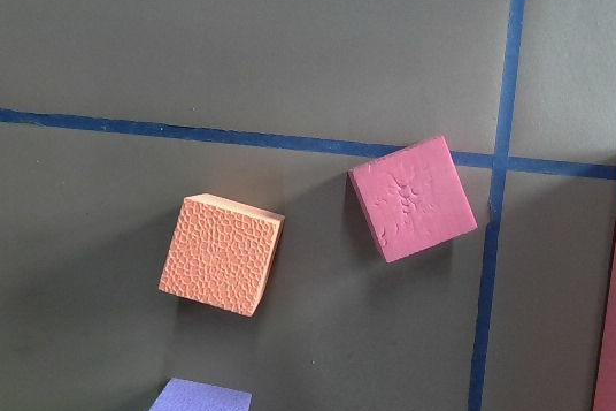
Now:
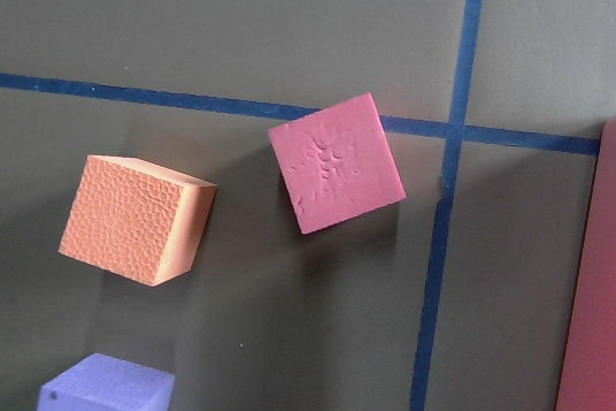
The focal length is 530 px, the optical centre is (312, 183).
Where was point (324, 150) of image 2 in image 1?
[404, 187]
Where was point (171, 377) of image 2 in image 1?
[249, 395]
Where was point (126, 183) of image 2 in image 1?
[222, 223]
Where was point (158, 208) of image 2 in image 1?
[253, 245]
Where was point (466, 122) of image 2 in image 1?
[509, 154]
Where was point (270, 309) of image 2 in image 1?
[339, 327]
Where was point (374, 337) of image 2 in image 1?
[433, 348]
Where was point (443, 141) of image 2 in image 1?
[489, 170]
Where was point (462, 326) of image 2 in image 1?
[511, 333]
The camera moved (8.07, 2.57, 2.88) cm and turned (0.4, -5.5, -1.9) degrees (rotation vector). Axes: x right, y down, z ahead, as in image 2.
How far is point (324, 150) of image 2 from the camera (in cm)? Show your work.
Match in image 1: (404, 187)
Lens distortion: small
With the camera's turn undone = (404, 187) rotated by (-0.4, 5.5, 1.9) degrees = (457, 195)
Parallax in x = 457 - 324 = 133 px
Pixels from centre = 457 - 312 = 145 px
Depth = (focal length * move right - pixels from centre * move ahead) / parallax = (530 * 8.07 - 145 * 2.88) / 133 = (4277.1 - 417.6) / 133 = 3859.5 / 133 = 29.0 cm
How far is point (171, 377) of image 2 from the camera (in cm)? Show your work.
Match in image 1: (249, 395)
Lens distortion: small
With the camera's turn undone = (249, 395) rotated by (-0.4, 5.5, 1.9) degrees = (293, 396)
Parallax in x = 293 - 171 = 122 px
Pixels from centre = 293 - 312 = -19 px
Depth = (focal length * move right - pixels from centre * move ahead) / parallax = (530 * 8.07 - (-19) * 2.88) / 122 = (4277.1 - (-54.72)) / 122 = 4331.82 / 122 = 35.5 cm
